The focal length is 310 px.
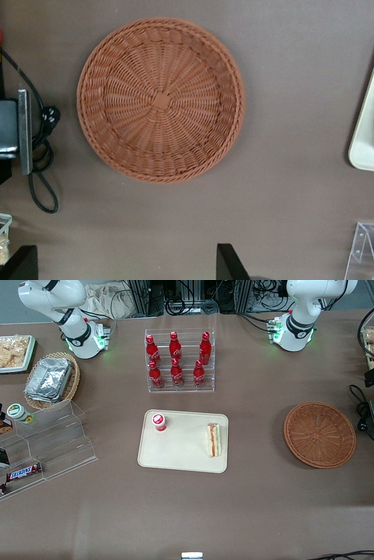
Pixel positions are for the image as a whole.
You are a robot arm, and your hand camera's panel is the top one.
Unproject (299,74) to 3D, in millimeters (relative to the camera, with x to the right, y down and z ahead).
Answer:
(208, -122, 585)

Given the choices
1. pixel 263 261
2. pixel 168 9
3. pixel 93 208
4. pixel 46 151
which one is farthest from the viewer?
pixel 263 261

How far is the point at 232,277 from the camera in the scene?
123 millimetres

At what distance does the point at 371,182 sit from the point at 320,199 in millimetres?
105

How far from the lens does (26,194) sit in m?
0.639

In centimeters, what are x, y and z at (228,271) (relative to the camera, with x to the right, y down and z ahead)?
(1.7, 5.2, 12.8)

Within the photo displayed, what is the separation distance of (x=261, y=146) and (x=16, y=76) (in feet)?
1.612

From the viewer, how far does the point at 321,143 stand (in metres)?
0.624

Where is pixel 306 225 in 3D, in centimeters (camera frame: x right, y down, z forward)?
(24.9, 17.9, 67.3)

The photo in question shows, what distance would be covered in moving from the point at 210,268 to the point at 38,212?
1.276ft

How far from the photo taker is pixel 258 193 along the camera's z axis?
65.0 centimetres

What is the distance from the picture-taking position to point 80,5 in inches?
21.21

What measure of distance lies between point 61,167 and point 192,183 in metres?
0.267

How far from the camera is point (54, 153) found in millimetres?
615

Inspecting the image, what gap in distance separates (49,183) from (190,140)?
30.7cm

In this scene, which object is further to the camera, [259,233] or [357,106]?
[259,233]

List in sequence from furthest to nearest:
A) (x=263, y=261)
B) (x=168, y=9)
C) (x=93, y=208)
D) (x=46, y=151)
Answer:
1. (x=263, y=261)
2. (x=93, y=208)
3. (x=46, y=151)
4. (x=168, y=9)

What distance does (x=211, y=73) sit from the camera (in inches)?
22.13

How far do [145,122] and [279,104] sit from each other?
0.259 m

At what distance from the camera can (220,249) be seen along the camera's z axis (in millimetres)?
144

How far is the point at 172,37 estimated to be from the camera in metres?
0.529

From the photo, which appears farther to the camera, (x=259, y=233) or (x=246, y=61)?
(x=259, y=233)
